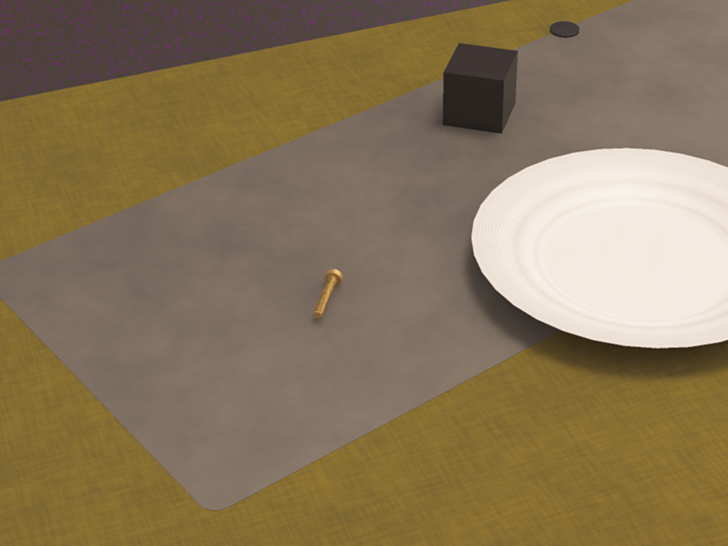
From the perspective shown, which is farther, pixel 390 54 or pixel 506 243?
pixel 390 54

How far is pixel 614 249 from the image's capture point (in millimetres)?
920

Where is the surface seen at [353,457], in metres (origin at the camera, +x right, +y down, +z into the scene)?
(-0.005, 0.090, 0.794)

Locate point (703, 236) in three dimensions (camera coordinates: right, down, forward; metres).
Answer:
(0.194, -0.021, 0.928)

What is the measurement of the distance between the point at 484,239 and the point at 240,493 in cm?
22.2

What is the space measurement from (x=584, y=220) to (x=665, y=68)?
0.640ft

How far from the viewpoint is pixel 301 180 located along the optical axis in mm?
989

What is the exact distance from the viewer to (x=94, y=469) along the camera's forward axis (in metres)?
0.790

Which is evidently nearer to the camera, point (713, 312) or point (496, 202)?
point (713, 312)

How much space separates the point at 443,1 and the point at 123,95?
0.499 m

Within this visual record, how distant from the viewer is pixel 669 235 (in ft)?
3.051

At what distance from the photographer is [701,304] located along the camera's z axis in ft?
2.883

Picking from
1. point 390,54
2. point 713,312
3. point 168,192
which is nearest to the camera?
point 713,312

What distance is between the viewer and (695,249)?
919mm

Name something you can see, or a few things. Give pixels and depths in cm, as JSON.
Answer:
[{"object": "bolt", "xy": [331, 282], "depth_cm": 89.5}, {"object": "cube", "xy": [479, 88], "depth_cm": 101.2}]

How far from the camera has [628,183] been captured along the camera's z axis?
3.158 feet

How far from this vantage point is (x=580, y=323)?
85.1 cm

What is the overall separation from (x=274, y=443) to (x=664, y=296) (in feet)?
0.770
